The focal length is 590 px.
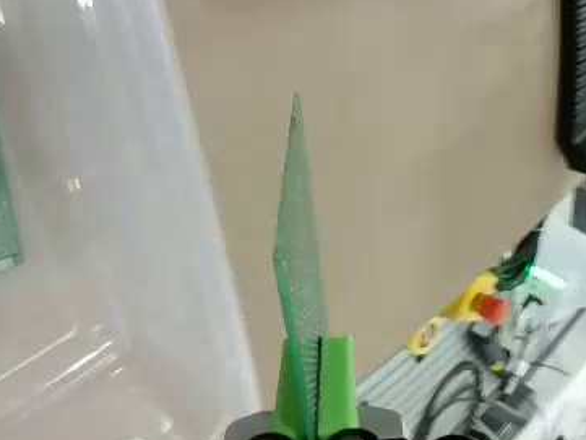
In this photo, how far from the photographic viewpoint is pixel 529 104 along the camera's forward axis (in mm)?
564

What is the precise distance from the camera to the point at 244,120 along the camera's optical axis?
339mm

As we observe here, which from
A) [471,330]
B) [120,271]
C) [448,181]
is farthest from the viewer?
[471,330]

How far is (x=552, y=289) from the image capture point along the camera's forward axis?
36.95 inches

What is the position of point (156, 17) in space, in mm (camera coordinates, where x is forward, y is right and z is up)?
(173, -43, 63)

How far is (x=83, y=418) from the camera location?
0.332m

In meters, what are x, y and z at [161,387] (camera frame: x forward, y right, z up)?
(0.363, -0.085, -0.108)

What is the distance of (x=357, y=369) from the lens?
51.4cm

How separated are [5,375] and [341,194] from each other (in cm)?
25.3

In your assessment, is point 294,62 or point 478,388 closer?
point 294,62

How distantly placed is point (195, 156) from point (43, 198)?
0.375ft

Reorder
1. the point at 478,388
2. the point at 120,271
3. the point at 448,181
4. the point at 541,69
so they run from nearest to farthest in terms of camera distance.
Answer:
the point at 120,271
the point at 448,181
the point at 541,69
the point at 478,388

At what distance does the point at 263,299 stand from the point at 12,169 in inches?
7.84

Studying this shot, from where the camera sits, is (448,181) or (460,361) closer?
(448,181)

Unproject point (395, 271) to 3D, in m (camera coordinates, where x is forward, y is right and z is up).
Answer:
(0.497, 0.087, -0.045)

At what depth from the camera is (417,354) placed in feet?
2.625

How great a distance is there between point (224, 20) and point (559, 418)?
4.175 ft

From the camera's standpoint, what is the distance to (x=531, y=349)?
112.9 centimetres

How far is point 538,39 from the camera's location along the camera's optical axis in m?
0.538

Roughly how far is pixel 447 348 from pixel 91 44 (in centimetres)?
78.3

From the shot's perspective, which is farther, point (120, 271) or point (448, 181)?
point (448, 181)

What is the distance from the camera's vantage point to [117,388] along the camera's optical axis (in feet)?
1.120
